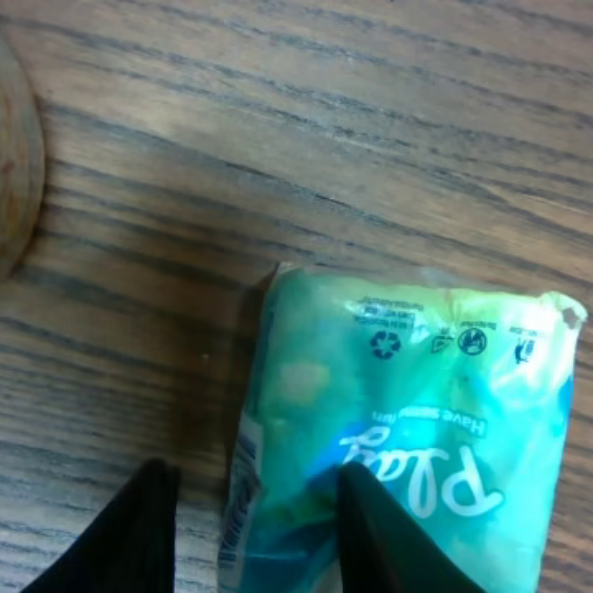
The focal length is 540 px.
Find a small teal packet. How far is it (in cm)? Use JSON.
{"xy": [414, 369], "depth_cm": 8.9}
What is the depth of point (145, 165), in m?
0.101
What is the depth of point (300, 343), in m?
0.088
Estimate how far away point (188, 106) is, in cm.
10.1
